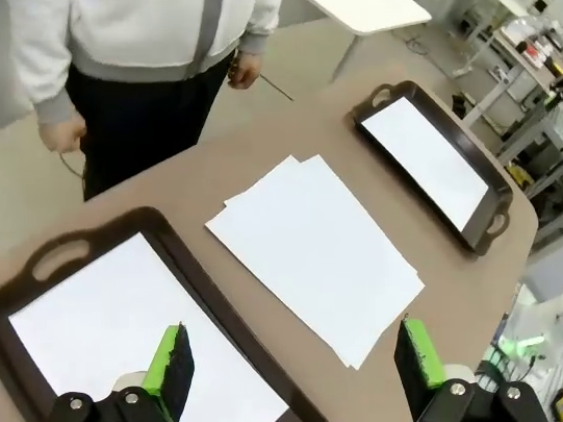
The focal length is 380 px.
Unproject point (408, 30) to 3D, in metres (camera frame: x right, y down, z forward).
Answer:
(1.227, -1.749, 3.214)

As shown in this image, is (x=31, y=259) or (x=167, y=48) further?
(x=167, y=48)

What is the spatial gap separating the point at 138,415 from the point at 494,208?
870 mm

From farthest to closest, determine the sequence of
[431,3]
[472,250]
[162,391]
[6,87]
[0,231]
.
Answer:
1. [431,3]
2. [6,87]
3. [0,231]
4. [472,250]
5. [162,391]

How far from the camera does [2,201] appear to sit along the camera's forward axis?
125.0cm

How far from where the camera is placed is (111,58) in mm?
511

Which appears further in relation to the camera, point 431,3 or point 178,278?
point 431,3

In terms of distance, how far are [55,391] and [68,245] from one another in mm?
184

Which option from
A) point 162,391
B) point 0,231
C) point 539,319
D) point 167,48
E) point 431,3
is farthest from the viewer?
point 431,3

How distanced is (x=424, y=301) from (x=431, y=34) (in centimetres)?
367.8

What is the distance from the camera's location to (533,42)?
5.798 ft

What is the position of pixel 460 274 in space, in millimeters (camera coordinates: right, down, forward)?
(338, 119, 647)

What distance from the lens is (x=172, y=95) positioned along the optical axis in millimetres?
658

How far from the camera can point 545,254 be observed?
1.86 metres

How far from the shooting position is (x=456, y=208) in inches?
28.14

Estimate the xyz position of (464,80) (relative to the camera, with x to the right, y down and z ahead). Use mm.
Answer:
(1731, -1236, 3120)

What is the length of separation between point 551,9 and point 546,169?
261.3 centimetres

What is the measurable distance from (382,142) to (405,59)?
8.346 ft

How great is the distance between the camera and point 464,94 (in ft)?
9.59

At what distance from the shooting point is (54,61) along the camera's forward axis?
0.45 metres

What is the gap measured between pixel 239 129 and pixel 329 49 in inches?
85.46

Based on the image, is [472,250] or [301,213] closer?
[301,213]

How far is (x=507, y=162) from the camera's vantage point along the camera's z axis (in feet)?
6.51
